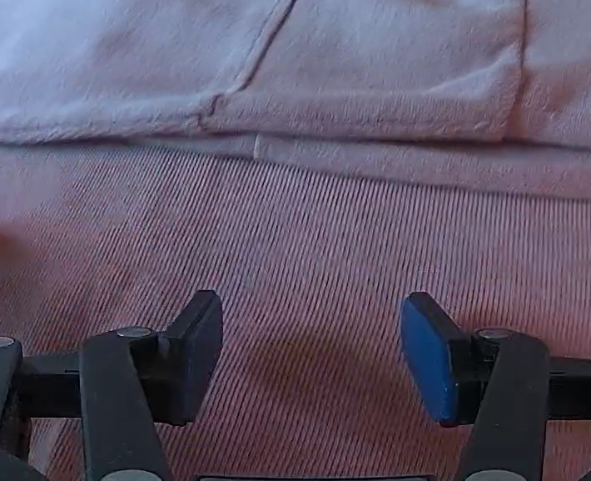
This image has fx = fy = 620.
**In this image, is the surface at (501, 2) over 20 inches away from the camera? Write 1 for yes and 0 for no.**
0

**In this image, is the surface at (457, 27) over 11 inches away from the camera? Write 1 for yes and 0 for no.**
0

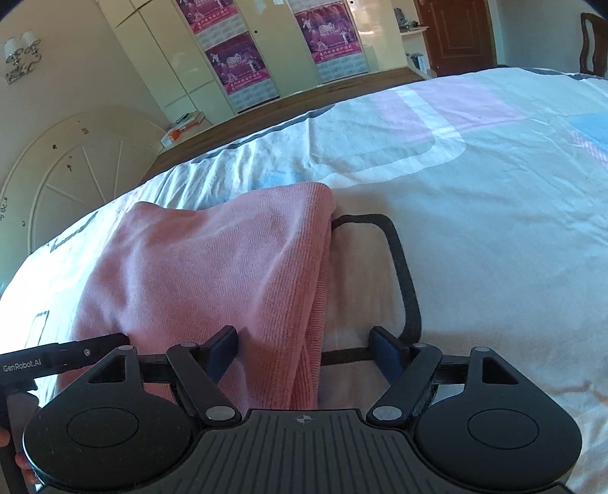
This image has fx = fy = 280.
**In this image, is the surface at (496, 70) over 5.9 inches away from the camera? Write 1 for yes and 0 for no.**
1

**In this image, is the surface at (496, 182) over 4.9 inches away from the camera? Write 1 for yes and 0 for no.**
1

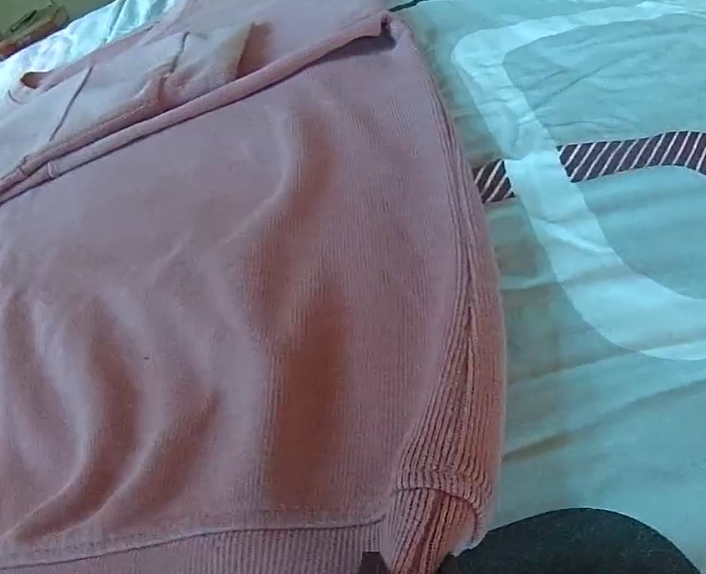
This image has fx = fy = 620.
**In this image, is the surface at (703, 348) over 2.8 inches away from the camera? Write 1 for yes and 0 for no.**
1

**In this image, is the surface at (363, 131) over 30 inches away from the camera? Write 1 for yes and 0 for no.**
0

